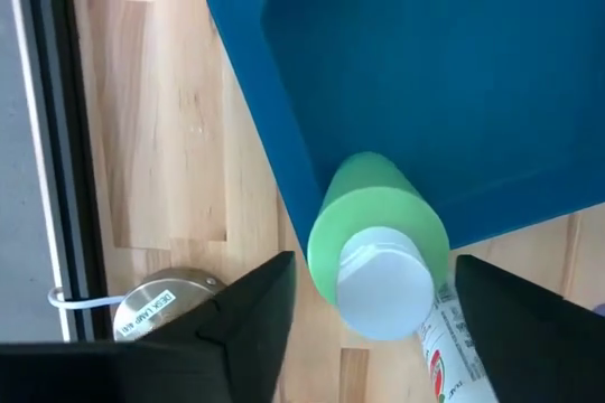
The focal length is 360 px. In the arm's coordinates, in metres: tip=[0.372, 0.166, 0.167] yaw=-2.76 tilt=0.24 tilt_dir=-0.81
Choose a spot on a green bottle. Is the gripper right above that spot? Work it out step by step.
Green bottle: at (374, 225)
Where the gripper would land: (377, 267)
Offset right in the image ≈ -0.001 m
Offset up in the image ≈ 0.011 m
Image right, in the arm's axes = (cos(yaw), sin(yaw)) = (cos(-2.76), sin(-2.76)) = (-0.928, -0.372)
Image up, in the arm's axes = (-sin(yaw), cos(yaw)) = (0.372, -0.928)
Move = offset right × image right + offset up × image up = -0.001 × (-0.928, -0.372) + 0.011 × (0.372, -0.928) = (0.005, -0.010) m
New position = tip + move = (0.372, 0.166) + (0.005, -0.010) = (0.377, 0.156) m
Distance to move = √(0.005² + (-0.010)²) = 0.011 m
Lined up (within 0.02 m)? 0.011 < 0.02, so yes
